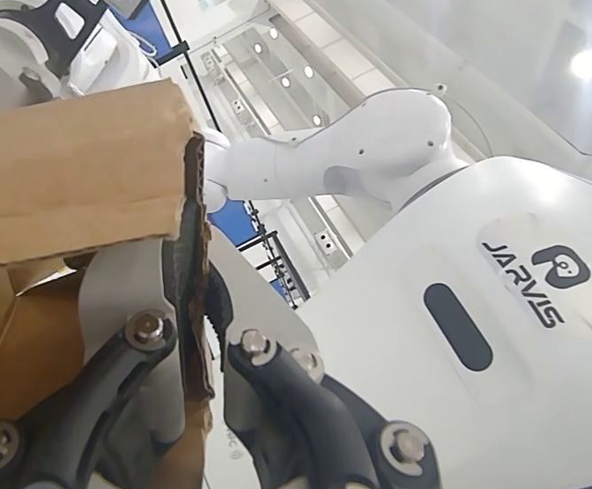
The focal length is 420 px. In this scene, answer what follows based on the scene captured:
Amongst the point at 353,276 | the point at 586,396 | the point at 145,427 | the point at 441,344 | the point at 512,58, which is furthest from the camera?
the point at 512,58

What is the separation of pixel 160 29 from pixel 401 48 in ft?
12.034

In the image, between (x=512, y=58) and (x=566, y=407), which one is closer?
(x=566, y=407)

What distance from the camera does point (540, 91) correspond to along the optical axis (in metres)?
4.753

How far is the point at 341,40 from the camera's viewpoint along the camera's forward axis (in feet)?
19.699

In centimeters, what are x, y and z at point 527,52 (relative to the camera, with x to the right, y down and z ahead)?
(230.0, -192.5, 461.2)

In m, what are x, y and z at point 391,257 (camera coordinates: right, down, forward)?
(0.083, 0.012, 0.401)

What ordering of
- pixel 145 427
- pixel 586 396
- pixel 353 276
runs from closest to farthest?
pixel 145 427 < pixel 586 396 < pixel 353 276

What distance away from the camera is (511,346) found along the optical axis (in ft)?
1.035

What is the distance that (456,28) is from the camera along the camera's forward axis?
4988 millimetres

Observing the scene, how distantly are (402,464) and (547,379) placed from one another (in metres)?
0.273

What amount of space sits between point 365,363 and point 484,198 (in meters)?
0.168

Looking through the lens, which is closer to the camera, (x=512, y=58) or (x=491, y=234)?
(x=491, y=234)

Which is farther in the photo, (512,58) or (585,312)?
(512,58)

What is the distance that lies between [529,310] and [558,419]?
0.070 metres

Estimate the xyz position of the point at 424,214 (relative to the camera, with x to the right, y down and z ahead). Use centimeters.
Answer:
(11.1, -2.7, 40.1)

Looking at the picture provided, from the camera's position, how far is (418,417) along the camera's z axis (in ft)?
1.120

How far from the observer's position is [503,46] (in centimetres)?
475.2

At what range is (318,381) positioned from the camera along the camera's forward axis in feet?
0.288

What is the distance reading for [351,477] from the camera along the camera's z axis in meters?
0.067

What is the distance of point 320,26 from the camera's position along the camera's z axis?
6.100m

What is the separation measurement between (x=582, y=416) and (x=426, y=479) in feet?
0.919

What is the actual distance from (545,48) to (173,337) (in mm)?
5330
